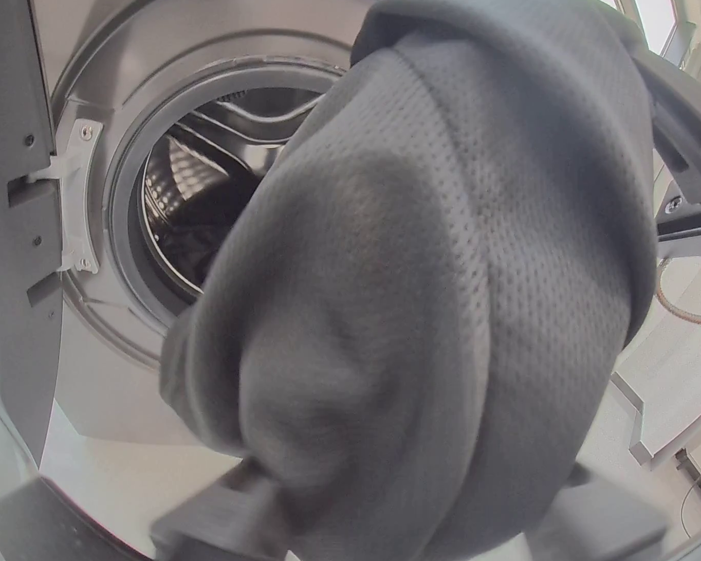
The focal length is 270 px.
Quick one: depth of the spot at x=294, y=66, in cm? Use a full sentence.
Along the camera's viewing axis, the spot at x=294, y=66 is 15.4 cm out.
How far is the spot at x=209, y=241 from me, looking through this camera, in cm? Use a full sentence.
The spot at x=209, y=241 is at a depth of 43.3 cm.
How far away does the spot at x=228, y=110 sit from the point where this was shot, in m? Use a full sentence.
Seen from the camera, the spot at x=228, y=110 lies at a depth of 0.383 m.
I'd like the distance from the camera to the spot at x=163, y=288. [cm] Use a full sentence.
From the lens, the spot at x=163, y=288 is about 27.5 cm away.
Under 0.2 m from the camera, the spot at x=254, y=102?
No.
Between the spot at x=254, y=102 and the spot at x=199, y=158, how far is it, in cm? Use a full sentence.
The distance separating the spot at x=199, y=158 and the spot at x=254, y=102 is roughly 13.7 cm.
